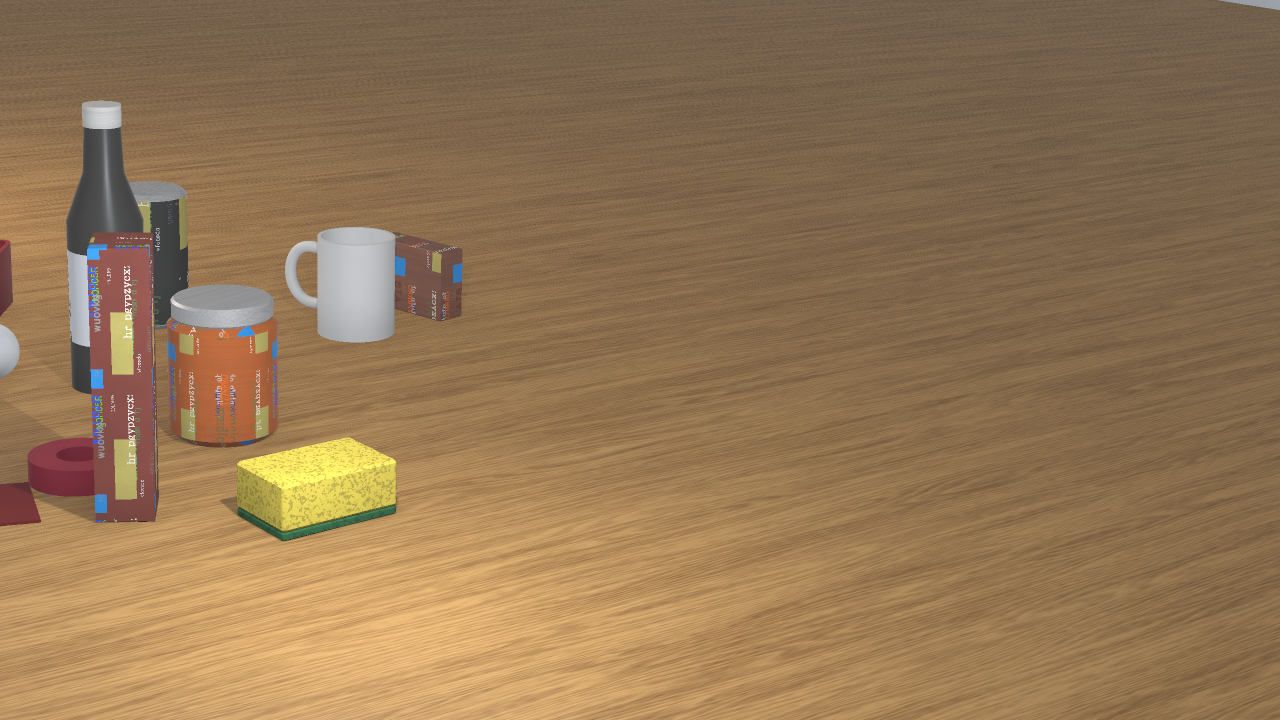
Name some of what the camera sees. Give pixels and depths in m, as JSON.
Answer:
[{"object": "box", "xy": [123, 376], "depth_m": 1.420}]

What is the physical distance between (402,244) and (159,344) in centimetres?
24.8

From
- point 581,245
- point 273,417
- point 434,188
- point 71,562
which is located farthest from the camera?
point 434,188

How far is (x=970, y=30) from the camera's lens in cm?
397.6

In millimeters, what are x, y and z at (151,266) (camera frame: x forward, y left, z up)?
(1426, 328, 63)

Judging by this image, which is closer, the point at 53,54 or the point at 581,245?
the point at 581,245

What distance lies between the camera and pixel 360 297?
6.129ft

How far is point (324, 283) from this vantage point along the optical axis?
1.875 metres

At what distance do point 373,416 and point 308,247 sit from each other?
0.889 feet

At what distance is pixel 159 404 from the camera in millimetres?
1693

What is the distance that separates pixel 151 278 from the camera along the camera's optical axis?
1425mm

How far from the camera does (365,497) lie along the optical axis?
1.467 meters

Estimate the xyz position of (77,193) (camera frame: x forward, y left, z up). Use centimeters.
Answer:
(167.8, 44.4, 13.2)

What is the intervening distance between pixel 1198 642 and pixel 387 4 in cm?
287.6

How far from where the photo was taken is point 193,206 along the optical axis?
234.6cm

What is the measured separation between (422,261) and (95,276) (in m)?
0.578

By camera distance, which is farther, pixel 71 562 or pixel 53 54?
pixel 53 54

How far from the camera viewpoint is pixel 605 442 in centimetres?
165.3
